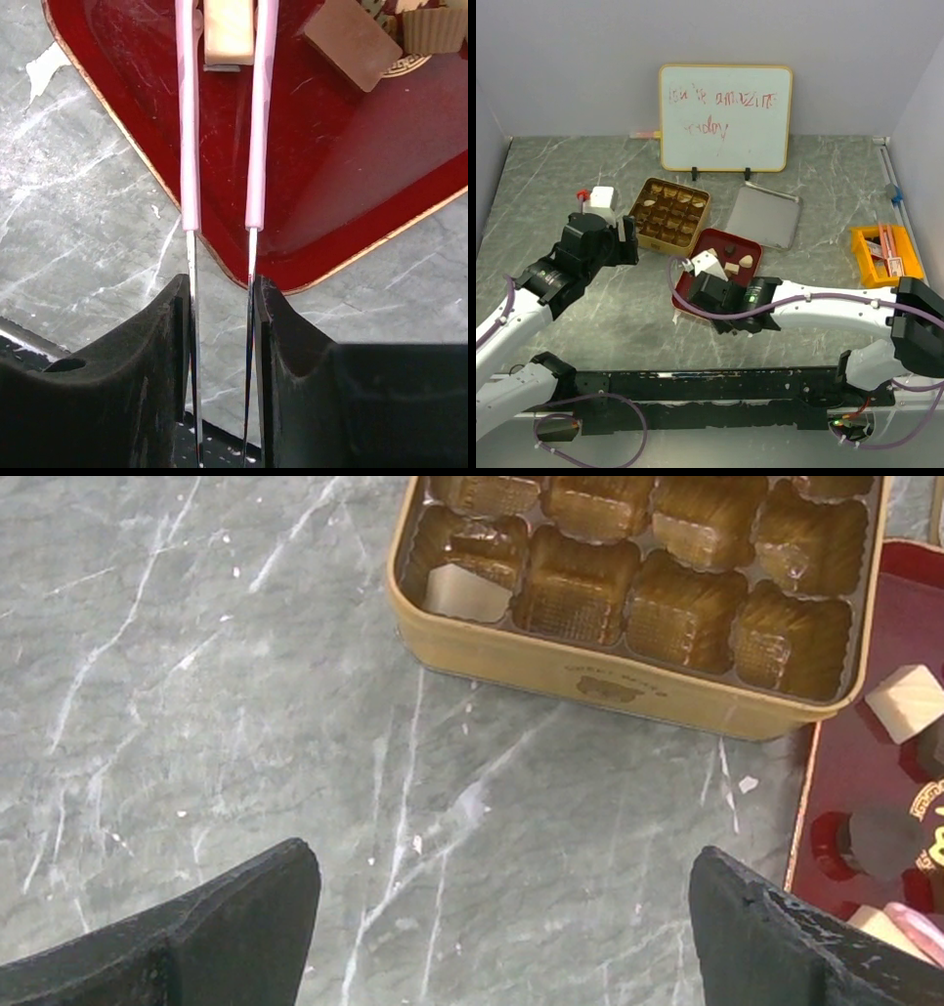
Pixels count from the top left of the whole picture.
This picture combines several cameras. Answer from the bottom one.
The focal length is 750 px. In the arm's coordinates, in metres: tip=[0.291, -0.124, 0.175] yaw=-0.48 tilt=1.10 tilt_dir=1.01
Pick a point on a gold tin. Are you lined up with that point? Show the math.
Gold tin: at (612, 678)
Spot straight below the gripper: (458, 888)
Error right in the picture ~ 0.054 m
Error up in the picture ~ 0.079 m
Picture right, in the arm's axes = (cos(yaw), sin(yaw)) = (cos(-0.48), sin(-0.48)) = (0.887, -0.462)
Picture up, in the arm's axes = (-sin(yaw), cos(yaw)) = (0.462, 0.887)
Move = error right * picture right + error up * picture up = 0.054 * (0.887, -0.462) + 0.079 * (0.462, 0.887) = (0.084, 0.045) m
Goal = tip + move = (0.291, -0.124) + (0.084, 0.045) = (0.375, -0.079) m
Length of the move = sqrt(0.084**2 + 0.045**2) = 0.095 m
Lined up (within 0.02 m)? 0.095 >= 0.02, so no
